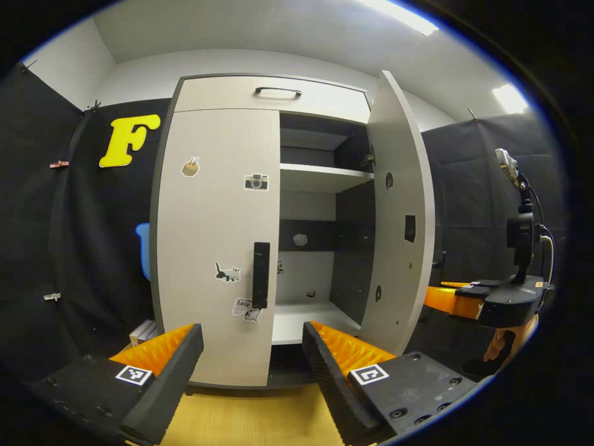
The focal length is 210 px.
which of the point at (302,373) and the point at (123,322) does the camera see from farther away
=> the point at (123,322)
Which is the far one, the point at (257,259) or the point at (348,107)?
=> the point at (348,107)
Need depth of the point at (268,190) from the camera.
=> approximately 0.416 m
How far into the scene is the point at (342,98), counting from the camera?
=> approximately 0.477 m
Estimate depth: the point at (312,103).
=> approximately 0.455 m
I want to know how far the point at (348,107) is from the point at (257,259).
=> approximately 0.495 m
